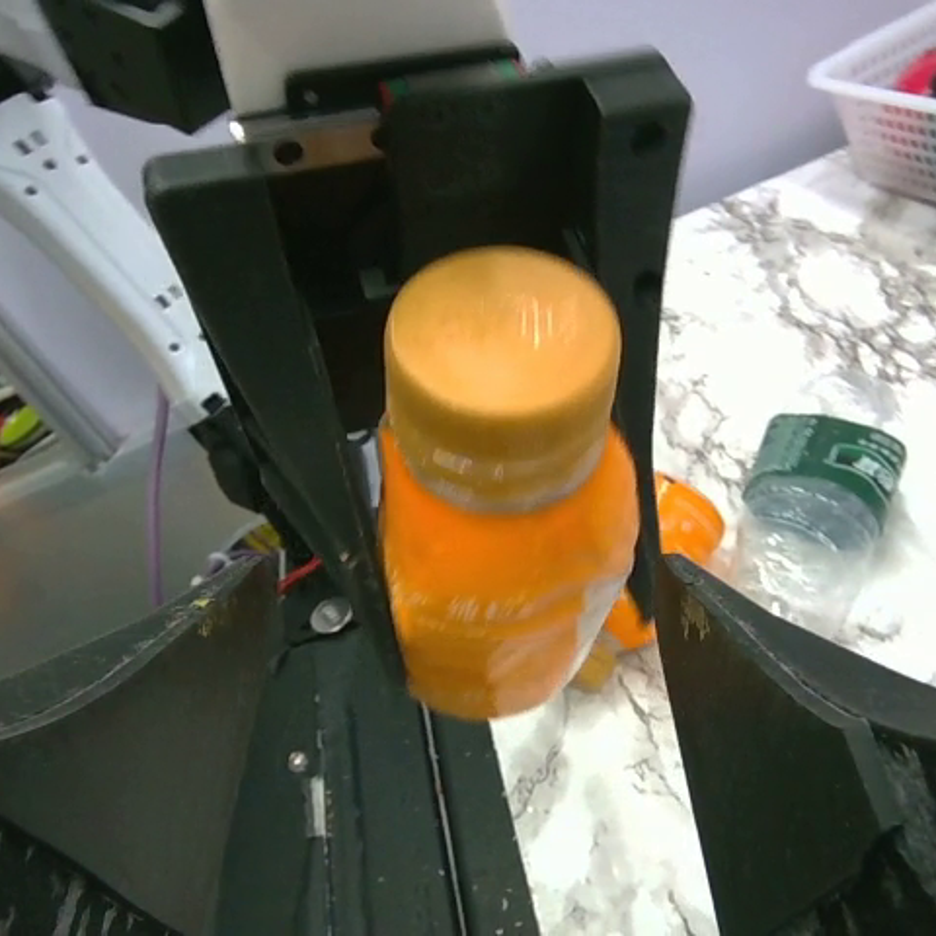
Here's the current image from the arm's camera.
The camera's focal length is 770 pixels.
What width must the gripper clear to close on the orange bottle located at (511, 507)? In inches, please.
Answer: 2 inches
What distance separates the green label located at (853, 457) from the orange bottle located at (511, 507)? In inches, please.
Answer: 13 inches
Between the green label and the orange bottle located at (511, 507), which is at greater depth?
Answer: the green label
